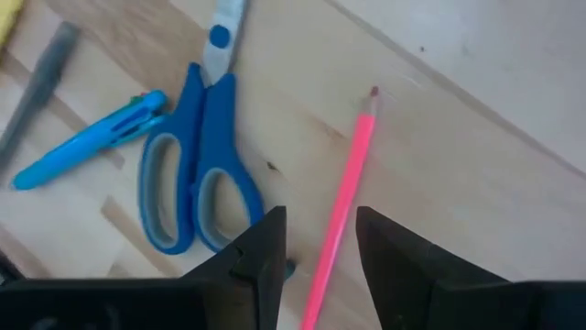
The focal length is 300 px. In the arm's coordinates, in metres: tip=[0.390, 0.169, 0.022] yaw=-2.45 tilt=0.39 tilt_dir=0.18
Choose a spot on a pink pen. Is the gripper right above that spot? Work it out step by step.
Pink pen: pixel (367, 117)
Spot straight below the gripper: (339, 197)
Error right in the picture ≈ 0.010 m
Error up in the picture ≈ 0.036 m
Picture right, in the arm's axes = (cos(yaw), sin(yaw)) = (cos(-2.45), sin(-2.45)) = (-0.770, -0.638)
Picture up, in the arm's axes = (-sin(yaw), cos(yaw)) = (0.638, -0.770)
Move = error right · picture right + error up · picture up = 0.010 · (-0.770, -0.638) + 0.036 · (0.638, -0.770) = (0.015, -0.034) m
New position = tip + move = (0.390, 0.169) + (0.015, -0.034) = (0.405, 0.135) m
Length of the move = √(0.015² + (-0.034)²) = 0.037 m
Lined up (within 0.02 m)? 0.037 ≥ 0.02, so no
